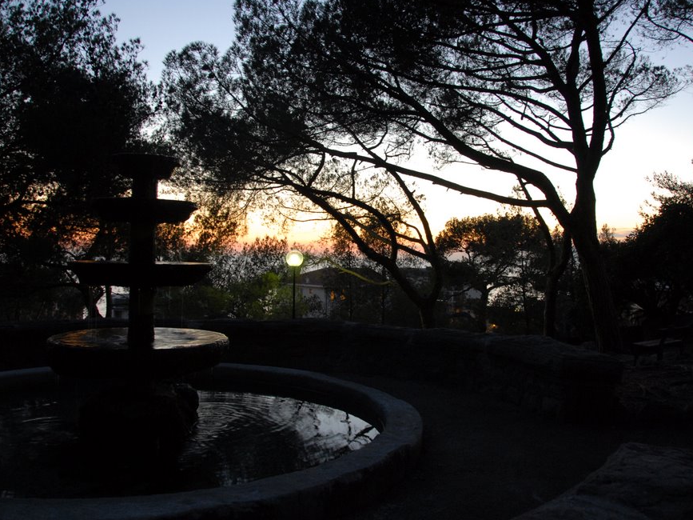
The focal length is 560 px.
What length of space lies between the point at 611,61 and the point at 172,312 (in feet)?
68.4

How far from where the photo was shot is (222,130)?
1026cm

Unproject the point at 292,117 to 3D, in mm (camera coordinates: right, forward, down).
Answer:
(-921, 9620, -2429)

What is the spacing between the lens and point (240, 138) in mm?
10277

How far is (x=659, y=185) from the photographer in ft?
65.0

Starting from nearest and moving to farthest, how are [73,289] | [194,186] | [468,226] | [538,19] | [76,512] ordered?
1. [76,512]
2. [538,19]
3. [194,186]
4. [73,289]
5. [468,226]

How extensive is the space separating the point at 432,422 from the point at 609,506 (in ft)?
9.22

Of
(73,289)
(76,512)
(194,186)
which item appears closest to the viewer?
(76,512)

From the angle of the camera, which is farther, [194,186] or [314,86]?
[194,186]

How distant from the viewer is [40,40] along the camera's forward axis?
1160cm

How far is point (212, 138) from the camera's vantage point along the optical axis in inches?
404

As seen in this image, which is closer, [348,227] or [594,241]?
[594,241]

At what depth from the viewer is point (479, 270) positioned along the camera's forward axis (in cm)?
2438

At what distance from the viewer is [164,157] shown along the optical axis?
13.6 feet

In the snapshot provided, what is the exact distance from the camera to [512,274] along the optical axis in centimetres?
2482

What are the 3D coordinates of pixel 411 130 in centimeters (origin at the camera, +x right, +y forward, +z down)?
(115, 994, -230)

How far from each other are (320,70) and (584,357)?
6411 millimetres

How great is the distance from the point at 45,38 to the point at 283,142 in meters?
5.80

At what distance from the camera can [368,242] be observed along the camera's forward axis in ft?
52.4

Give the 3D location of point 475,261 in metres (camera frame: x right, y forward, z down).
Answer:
(5.70, 24.61, 0.05)

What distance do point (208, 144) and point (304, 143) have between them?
1784 mm

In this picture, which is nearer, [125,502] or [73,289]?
[125,502]

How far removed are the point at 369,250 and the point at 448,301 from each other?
16.0 meters
